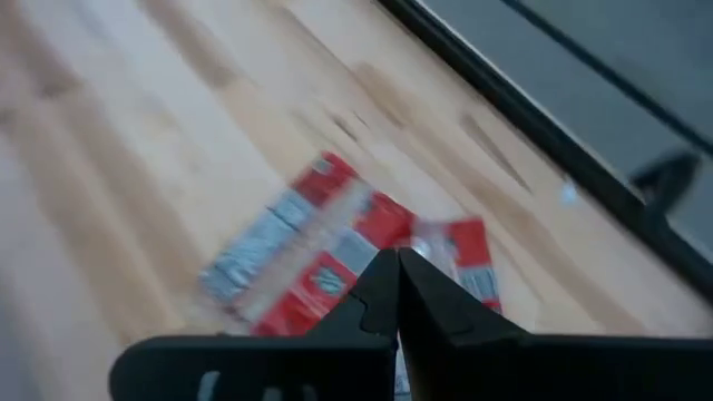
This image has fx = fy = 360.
The narrow red popcorn packet at (228,277) lies roughly 0.23 metres from the fingertips.
